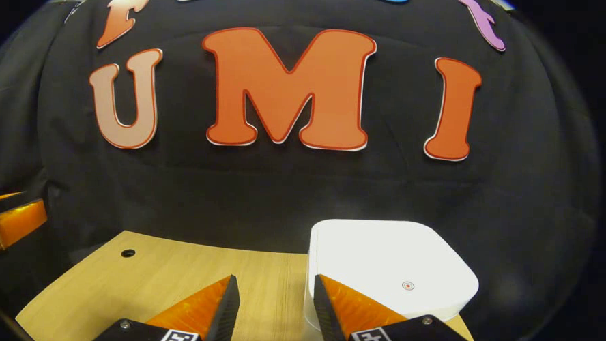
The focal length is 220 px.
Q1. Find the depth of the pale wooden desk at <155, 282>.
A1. about 16.1 inches

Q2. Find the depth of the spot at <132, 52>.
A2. about 12.6 inches

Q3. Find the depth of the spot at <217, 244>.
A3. about 23.9 inches

